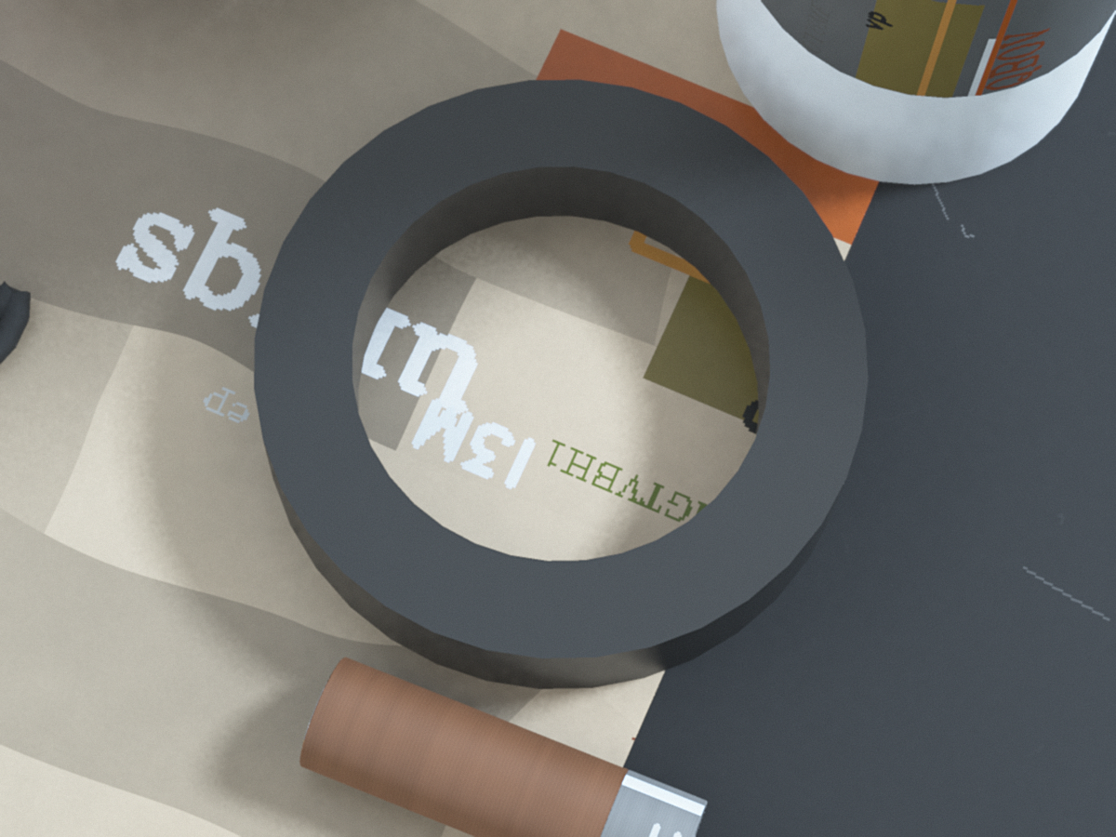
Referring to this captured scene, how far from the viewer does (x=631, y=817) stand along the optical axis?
49.1 centimetres

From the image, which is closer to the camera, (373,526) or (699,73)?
(373,526)

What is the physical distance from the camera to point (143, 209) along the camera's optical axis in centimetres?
54.7

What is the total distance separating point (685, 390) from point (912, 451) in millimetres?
44

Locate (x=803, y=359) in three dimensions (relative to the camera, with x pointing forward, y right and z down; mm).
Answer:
(515, 45, -11)

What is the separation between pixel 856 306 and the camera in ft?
1.70

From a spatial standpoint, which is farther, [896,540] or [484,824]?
[896,540]

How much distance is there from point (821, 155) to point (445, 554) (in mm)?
115

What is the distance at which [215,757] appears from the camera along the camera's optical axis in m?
0.51

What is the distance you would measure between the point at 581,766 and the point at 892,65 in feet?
0.45

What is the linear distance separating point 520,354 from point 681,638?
7.1 centimetres

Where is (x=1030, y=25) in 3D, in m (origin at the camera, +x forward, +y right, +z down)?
(0.490, 0.082, -0.068)

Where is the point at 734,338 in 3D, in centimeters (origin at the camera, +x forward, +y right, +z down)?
(54.1, 3.4, -1.5)

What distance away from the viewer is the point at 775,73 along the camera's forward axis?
1.756 ft

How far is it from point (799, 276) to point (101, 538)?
0.14 m

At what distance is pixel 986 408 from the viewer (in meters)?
0.54

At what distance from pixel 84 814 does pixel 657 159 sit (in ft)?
0.52

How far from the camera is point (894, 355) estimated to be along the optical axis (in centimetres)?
54.1

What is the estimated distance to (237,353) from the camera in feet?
1.77

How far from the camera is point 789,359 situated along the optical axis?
0.52 metres
